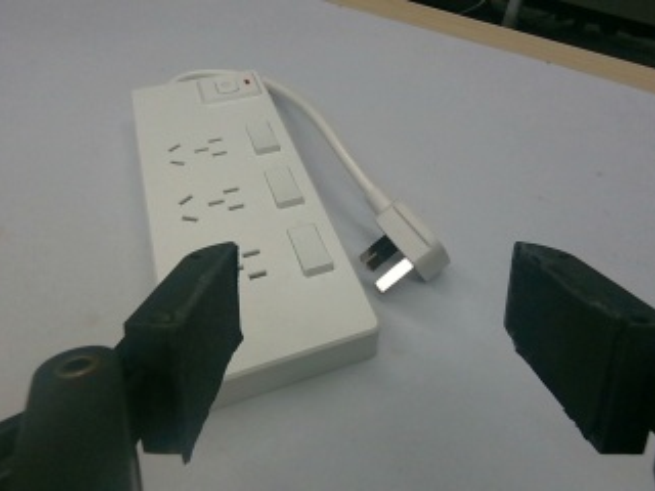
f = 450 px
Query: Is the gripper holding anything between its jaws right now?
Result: No, nothing
Query: what depth is point (637, 93) at
I need it in mm.
Result: roughly 341 millimeters
Query: Need the farther of point (260, 136) and point (572, 342) from the camera.
Result: point (260, 136)
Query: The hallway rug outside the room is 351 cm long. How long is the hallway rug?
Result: 351 cm
Query: camera to point (430, 78) distance pls
I need it in mm.
Result: roughly 349 millimeters
Query: Does point (39, 131) or the strip at (207, 185) sit farther from the camera?
Result: point (39, 131)
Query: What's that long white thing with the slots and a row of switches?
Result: It's a power strip with several outlets and switches.
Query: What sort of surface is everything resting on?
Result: A plain, pale flat surface
